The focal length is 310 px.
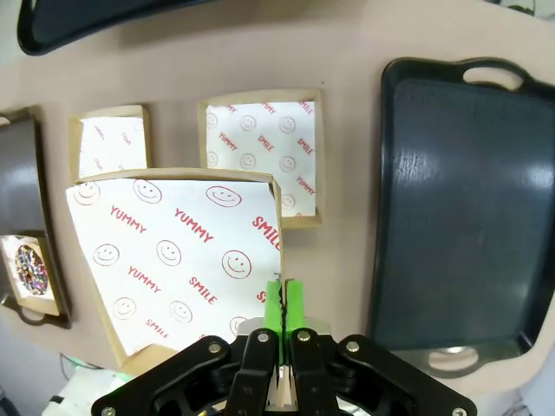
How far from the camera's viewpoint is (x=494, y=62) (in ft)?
0.837

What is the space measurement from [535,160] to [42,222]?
29.18 inches

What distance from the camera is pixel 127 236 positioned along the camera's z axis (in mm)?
165

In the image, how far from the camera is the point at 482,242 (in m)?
0.337

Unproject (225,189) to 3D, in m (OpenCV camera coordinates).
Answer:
(-0.025, -0.012, 0.147)

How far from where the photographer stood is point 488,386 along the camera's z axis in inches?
15.79

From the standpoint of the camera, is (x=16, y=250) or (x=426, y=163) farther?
(x=16, y=250)

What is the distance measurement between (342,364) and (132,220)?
0.130m

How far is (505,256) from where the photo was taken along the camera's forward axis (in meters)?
0.338

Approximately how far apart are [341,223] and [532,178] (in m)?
0.265

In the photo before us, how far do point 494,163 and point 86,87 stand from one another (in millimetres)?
544

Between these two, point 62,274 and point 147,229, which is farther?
point 62,274

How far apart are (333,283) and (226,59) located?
11.82 inches

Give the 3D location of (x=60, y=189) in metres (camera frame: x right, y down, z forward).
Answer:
(-0.340, -0.040, 0.405)

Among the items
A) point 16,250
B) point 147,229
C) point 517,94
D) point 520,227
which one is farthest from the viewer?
point 16,250

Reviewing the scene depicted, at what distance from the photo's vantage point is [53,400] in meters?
0.522

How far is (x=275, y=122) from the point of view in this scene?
337 mm

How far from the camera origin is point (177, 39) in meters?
0.328

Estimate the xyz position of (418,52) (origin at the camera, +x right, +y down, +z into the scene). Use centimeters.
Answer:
(15.7, -18.4, 29.7)

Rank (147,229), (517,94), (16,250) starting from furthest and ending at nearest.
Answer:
1. (16,250)
2. (517,94)
3. (147,229)

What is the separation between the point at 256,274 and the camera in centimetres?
15.9

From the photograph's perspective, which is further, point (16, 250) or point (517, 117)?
point (16, 250)

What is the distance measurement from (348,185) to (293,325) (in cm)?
26.0
